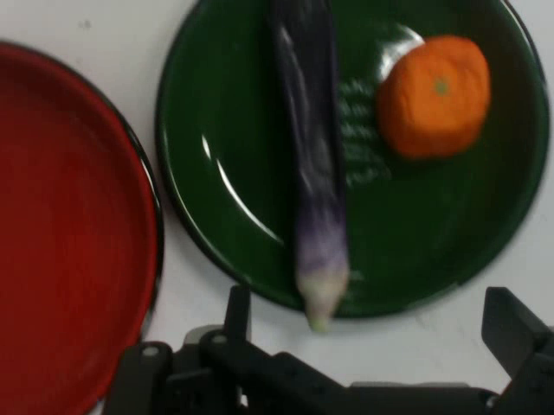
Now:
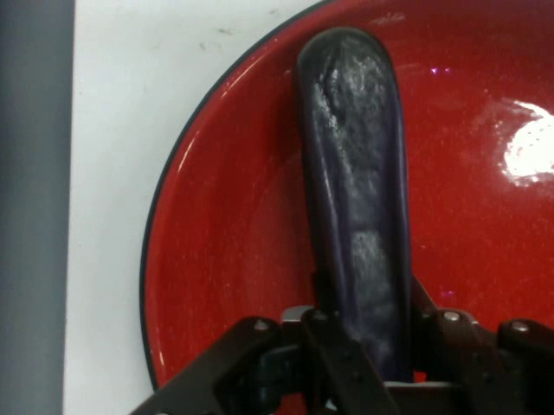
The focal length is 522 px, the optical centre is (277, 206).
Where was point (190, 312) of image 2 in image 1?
out of view
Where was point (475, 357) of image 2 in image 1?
on the gripper
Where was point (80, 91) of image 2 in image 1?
out of view
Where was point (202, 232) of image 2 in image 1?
out of view
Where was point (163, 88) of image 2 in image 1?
out of view
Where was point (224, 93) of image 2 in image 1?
out of view
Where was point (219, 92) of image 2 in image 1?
out of view
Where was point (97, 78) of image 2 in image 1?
out of view
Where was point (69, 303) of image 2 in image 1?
out of view
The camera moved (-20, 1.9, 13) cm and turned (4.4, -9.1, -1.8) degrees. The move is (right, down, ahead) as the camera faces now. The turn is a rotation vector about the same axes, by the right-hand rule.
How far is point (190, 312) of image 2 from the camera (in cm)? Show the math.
Match in image 1: out of view, so can't triangulate
Depth by eye ≈ 22.9 cm
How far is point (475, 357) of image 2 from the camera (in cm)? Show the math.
Match in image 1: it moves with the camera, so can't triangulate
Depth by eye ≈ 11.3 cm
